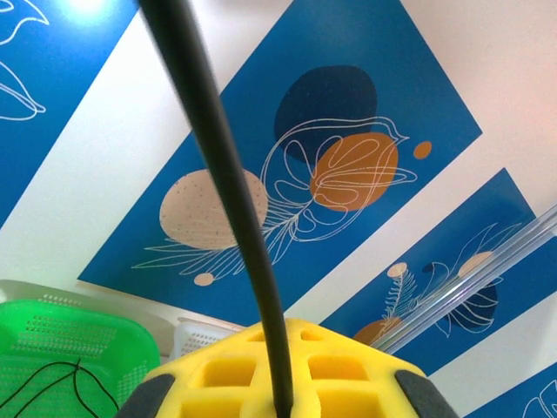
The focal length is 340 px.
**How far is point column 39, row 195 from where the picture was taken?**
44.8 cm

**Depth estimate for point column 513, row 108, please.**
59.6 cm

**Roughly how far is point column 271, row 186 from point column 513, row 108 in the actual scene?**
45.0 cm

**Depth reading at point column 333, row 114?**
50.2 cm

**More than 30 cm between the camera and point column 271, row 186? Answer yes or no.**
yes

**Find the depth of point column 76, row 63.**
37.1 cm

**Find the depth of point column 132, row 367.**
58.8 cm

